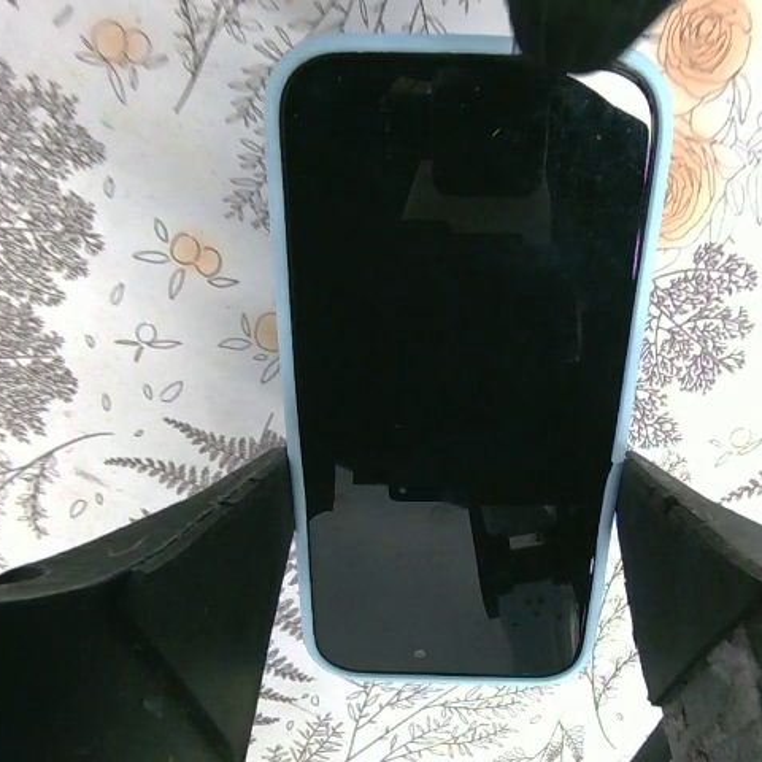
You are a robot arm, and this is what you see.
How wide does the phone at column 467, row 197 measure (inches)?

2.9 inches.

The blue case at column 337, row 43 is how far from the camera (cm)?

10.7 centimetres.

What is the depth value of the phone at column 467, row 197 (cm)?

11.6 centimetres.

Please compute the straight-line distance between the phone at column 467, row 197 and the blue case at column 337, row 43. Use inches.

1.4 inches.

